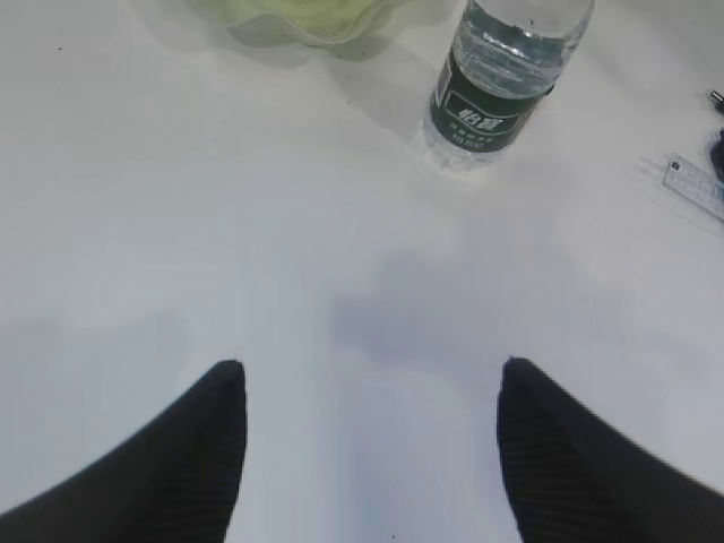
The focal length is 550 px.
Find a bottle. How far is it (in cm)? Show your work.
Location: (514, 45)
Opposite edges: (449, 53), (548, 93)
Span in pixels = sqrt((548 - 449)^2 + (93 - 53)^2) = 107 px
Real span ≈ 5.5 cm
Distance = focal length * real span / span in pixels = 550 * 5.5 / 107 = 28.3 cm
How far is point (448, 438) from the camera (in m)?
0.301
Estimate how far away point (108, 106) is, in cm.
34.5
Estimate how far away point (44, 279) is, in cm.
30.3
